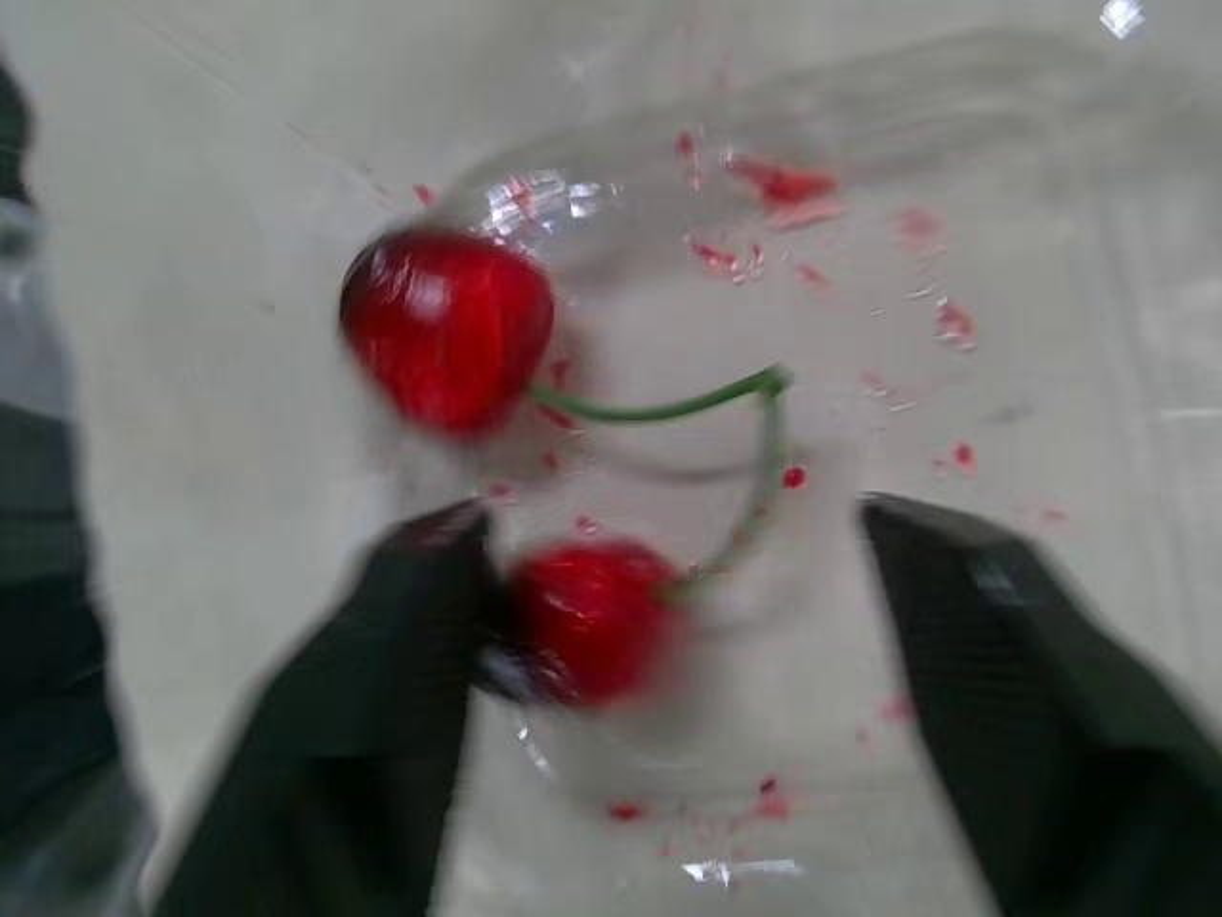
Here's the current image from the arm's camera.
Is the breadth of the red cherry near x=447, y=316 smaller than 4 centimeters? -> Yes
Depth reading at the green stem near x=766, y=383? -> About 11.1 centimeters.
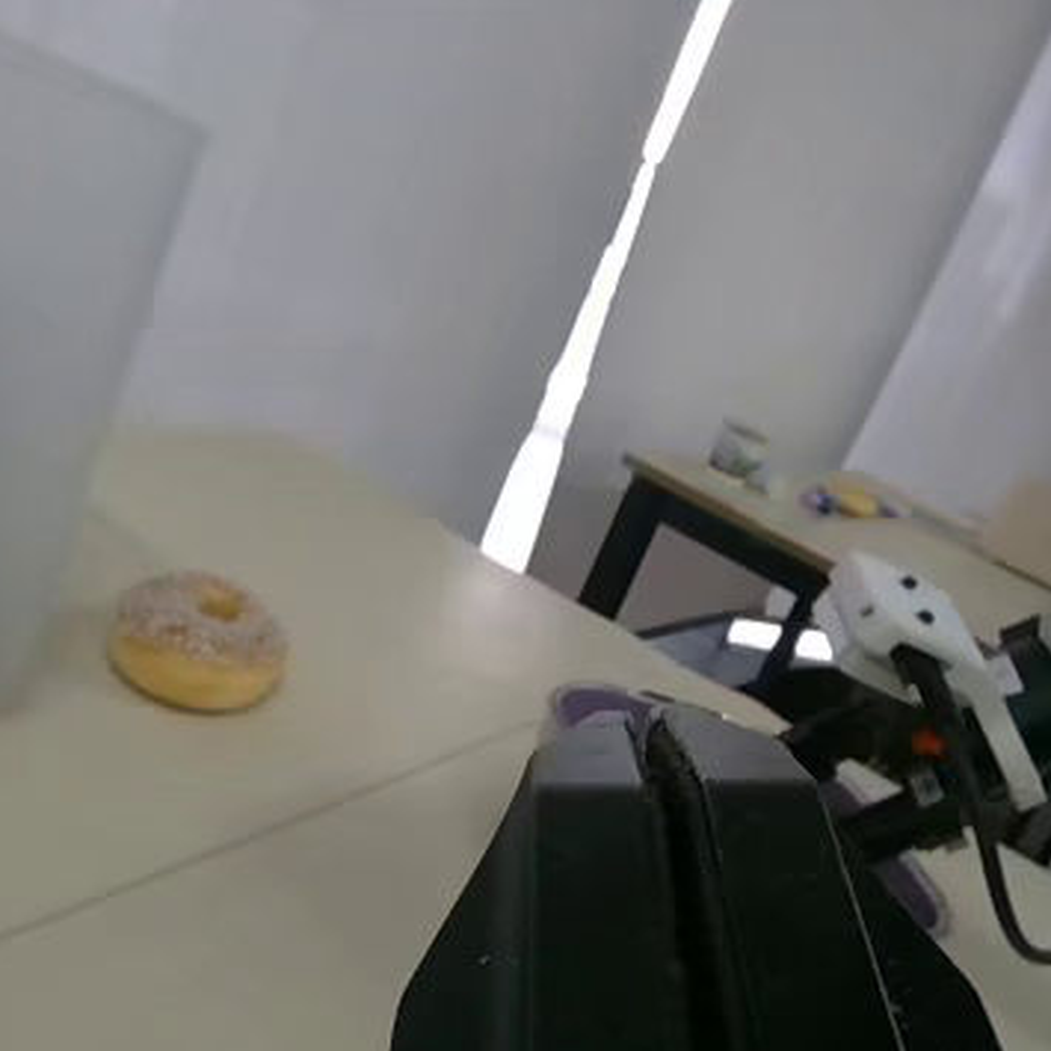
Is the breadth of the small donut smaller than 20 centimeters? -> Yes
Depth reading at the small donut? -> About 48.8 centimeters.
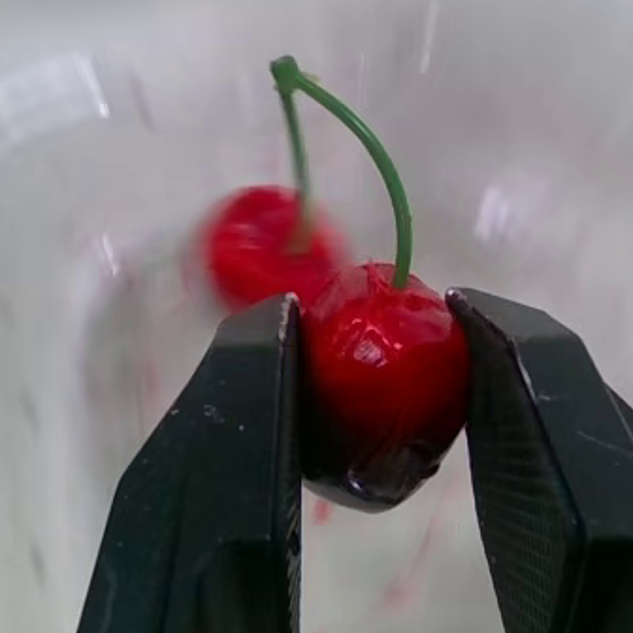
Depth reading at the red cherry near x=387, y=349? -> About 8.3 centimeters.
